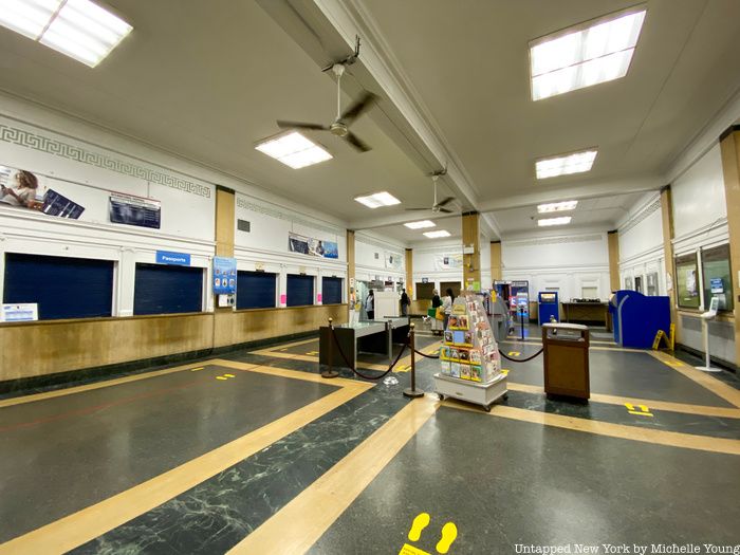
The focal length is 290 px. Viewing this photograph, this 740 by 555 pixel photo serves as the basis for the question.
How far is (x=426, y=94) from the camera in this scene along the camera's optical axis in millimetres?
4355

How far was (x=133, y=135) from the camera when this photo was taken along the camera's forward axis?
5375 mm

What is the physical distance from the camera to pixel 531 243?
13609 millimetres

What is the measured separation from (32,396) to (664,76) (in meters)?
9.64

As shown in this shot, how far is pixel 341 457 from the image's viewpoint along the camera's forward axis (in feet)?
8.14

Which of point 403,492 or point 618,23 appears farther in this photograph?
point 618,23

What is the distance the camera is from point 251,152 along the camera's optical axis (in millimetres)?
6090

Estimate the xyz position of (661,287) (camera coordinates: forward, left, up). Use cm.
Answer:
(783, -779, -25)

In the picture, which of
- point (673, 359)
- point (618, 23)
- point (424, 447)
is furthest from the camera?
point (673, 359)

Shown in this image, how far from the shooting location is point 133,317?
17.6 ft

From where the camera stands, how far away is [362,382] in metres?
4.57

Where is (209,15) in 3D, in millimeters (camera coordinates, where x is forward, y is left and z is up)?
(3107, 1700, 2782)

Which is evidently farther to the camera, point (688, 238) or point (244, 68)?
point (688, 238)

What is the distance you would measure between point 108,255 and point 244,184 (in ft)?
11.2

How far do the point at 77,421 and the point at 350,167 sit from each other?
6071 millimetres

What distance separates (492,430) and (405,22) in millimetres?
4398

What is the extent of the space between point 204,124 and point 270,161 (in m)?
1.54

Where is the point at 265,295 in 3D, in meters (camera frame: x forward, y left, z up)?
(8.11, 2.88, -0.50)

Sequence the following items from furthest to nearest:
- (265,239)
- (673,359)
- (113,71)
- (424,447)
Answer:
(265,239)
(673,359)
(113,71)
(424,447)

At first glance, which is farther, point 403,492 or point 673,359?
point 673,359

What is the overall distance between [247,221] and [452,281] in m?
11.2

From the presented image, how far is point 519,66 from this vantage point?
3.79 m

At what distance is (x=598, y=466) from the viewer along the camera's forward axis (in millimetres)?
2297
